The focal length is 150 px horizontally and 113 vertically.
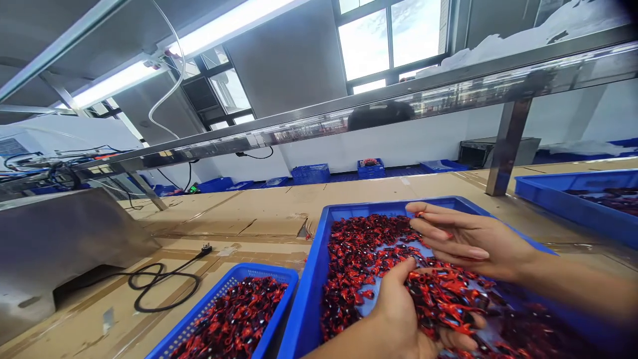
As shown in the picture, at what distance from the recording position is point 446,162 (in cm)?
339.6

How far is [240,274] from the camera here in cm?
40.4

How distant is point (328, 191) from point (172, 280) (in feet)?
2.65

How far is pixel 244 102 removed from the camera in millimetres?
3194

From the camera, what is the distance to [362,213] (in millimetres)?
559

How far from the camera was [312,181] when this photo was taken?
2906 millimetres

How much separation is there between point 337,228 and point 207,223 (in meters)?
0.78

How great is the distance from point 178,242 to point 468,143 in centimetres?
464.6

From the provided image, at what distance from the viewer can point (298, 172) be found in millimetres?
2908

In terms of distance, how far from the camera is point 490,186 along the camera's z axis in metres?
0.62

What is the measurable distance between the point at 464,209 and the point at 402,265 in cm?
38.1

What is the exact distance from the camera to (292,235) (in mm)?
603

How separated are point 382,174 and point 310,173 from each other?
4.233 feet

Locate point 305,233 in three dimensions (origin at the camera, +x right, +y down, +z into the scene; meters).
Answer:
(-0.041, 0.272, 0.601)

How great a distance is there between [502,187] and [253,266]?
95.6 centimetres

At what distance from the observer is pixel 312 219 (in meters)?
0.69

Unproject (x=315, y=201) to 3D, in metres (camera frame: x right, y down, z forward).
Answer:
(0.001, 0.156, 0.865)

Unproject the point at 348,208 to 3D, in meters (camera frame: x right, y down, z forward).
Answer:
(0.118, 0.132, 0.559)
